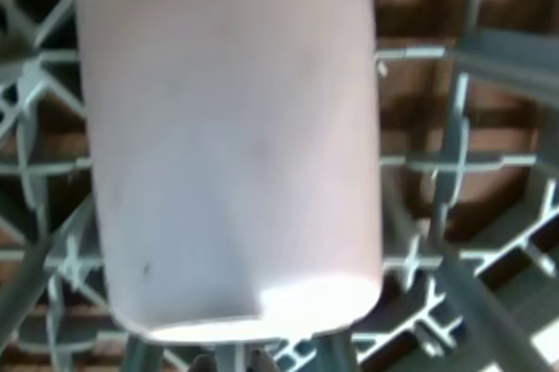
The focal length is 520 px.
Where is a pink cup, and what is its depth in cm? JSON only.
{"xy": [227, 129], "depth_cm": 9.3}
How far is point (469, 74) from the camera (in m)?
0.17
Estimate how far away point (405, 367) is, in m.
0.23
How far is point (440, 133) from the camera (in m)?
0.20
